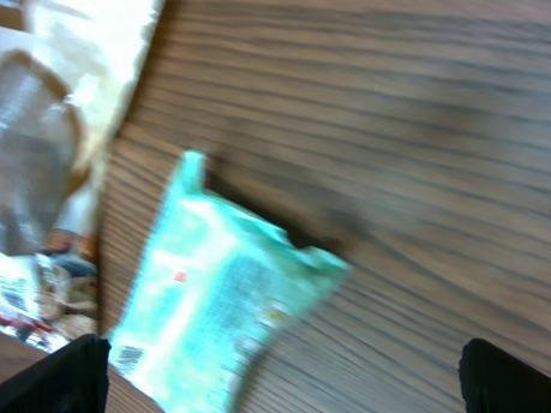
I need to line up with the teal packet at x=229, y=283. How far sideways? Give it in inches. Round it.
About 1 inch to the left.

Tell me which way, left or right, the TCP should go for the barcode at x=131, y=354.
It's left for the barcode at x=131, y=354.

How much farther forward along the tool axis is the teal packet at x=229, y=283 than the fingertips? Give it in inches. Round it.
The teal packet at x=229, y=283 is 2 inches ahead.

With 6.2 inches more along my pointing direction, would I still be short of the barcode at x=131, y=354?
No.

